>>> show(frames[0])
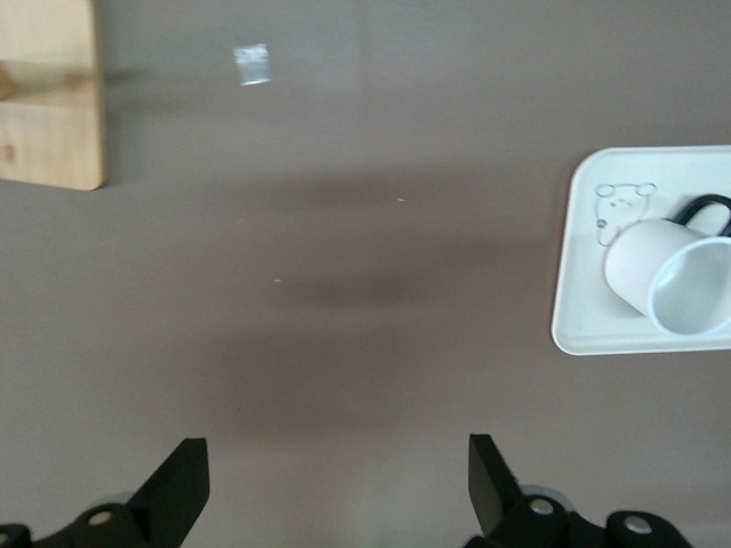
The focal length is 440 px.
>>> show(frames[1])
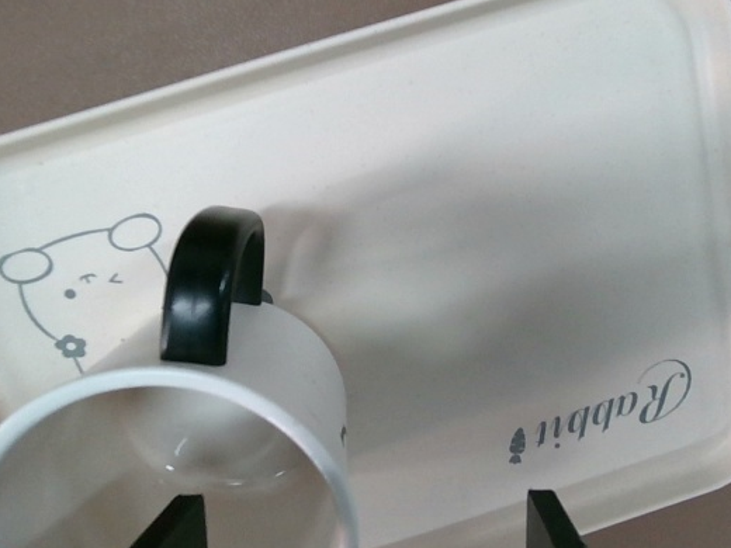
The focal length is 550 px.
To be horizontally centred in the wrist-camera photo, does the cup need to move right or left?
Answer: right
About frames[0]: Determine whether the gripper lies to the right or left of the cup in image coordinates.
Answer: left
